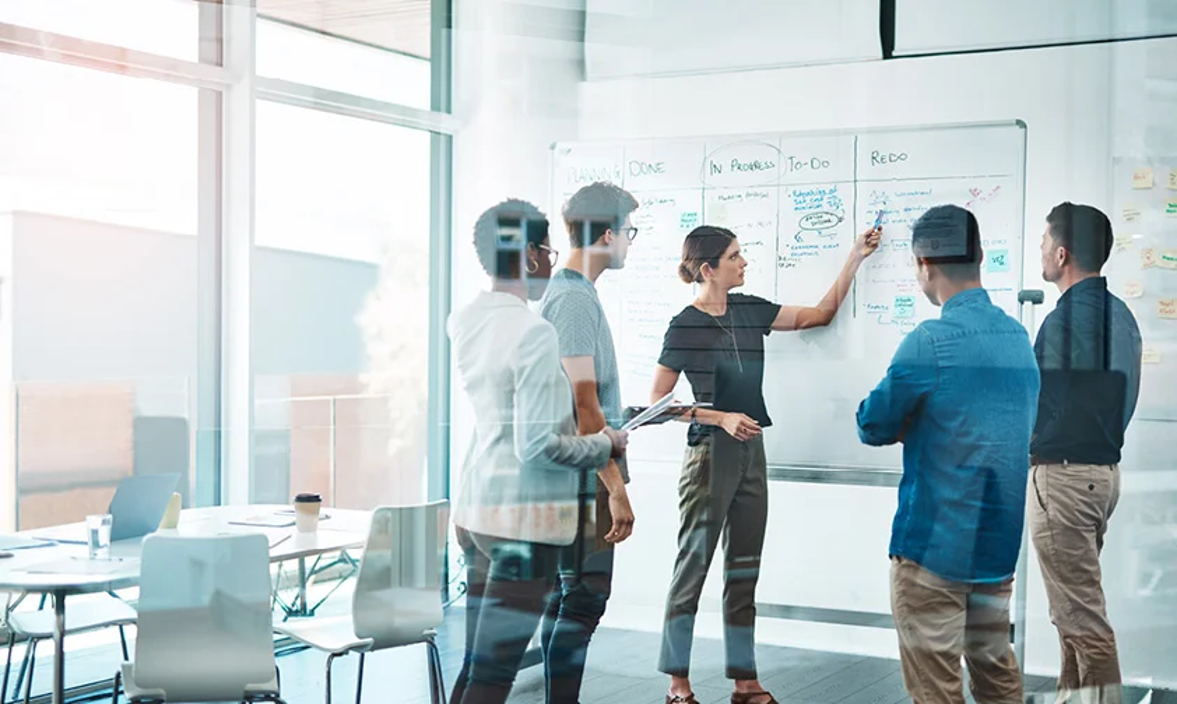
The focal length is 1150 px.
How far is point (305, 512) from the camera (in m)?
3.15
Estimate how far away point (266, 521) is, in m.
3.19
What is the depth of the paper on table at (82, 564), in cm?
266.4
